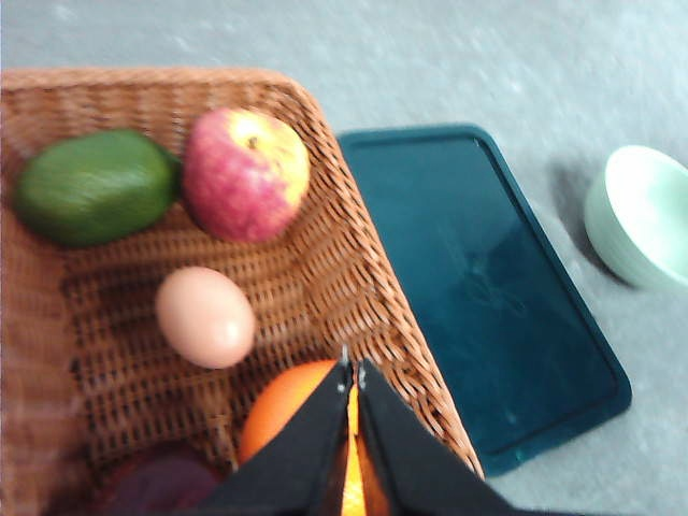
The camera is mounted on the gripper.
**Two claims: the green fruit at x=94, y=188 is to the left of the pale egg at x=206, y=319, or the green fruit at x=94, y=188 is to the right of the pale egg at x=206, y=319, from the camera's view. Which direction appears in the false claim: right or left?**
Right

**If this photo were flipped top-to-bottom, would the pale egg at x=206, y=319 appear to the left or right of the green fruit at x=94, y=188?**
Right

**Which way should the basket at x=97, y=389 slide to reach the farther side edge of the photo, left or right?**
Right

